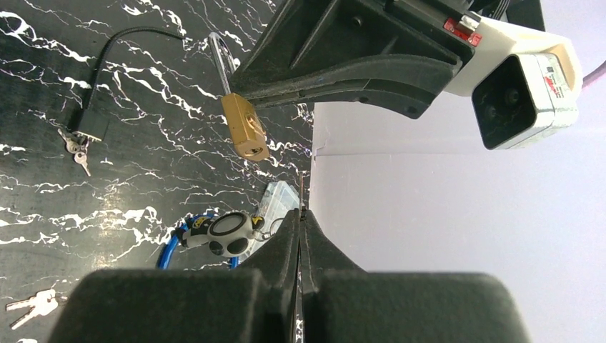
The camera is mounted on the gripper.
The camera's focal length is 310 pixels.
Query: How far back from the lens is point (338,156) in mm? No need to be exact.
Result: About 905 mm
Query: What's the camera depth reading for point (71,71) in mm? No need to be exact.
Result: About 379 mm
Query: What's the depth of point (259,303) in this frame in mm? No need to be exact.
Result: About 39 mm
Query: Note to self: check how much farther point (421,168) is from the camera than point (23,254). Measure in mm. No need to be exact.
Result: About 445 mm
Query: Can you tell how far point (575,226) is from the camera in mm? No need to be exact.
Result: About 614 mm
